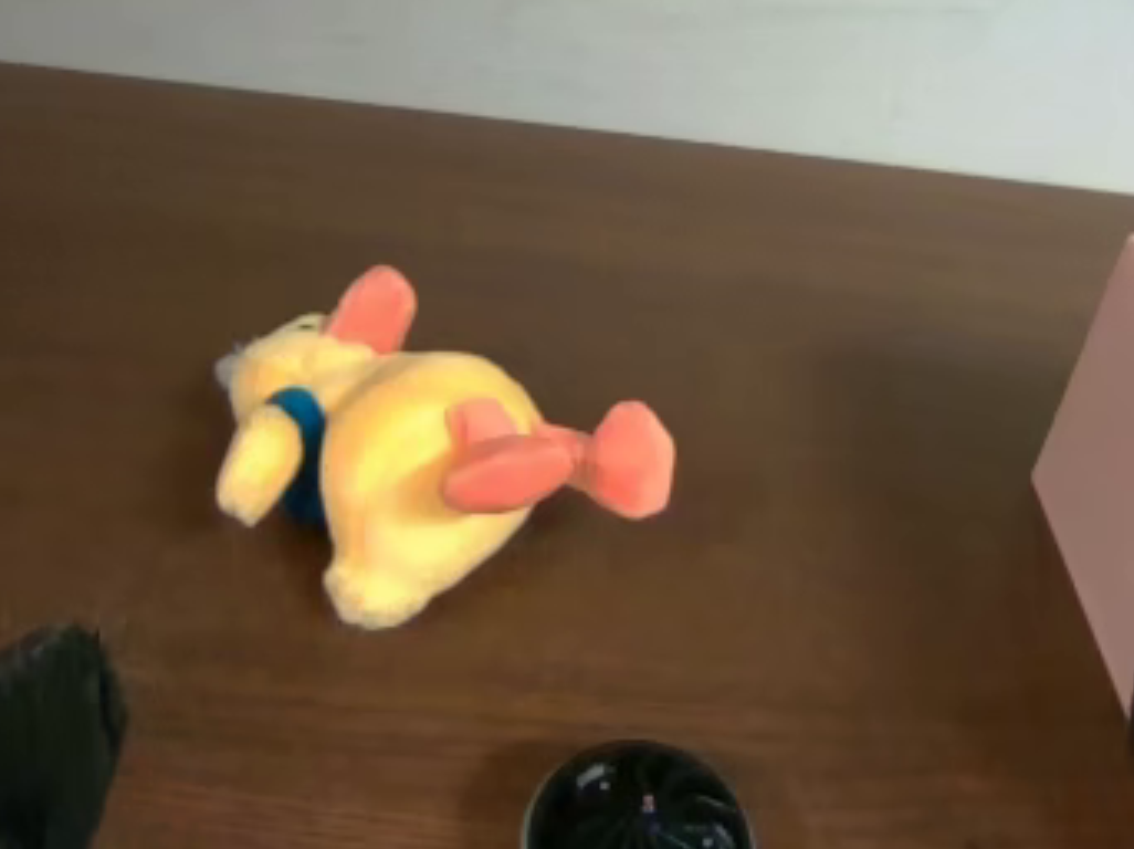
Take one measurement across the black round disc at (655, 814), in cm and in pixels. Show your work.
Actual size ≈ 4.9 cm
Edges: (528, 814), (744, 814)
Apparent size = 744 - 528 = 216 px
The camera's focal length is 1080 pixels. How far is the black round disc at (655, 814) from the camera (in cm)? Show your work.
Distance from the camera = focal length * actual size / apparent size = 1080 * 4.9 / 216 = 24.5 cm
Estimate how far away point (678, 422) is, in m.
0.400
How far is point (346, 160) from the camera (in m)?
0.556
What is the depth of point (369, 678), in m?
0.290
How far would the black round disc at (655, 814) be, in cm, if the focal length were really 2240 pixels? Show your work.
Distance from the camera = focal length * actual size / apparent size = 2240 * 4.9 / 216 = 50.8 cm
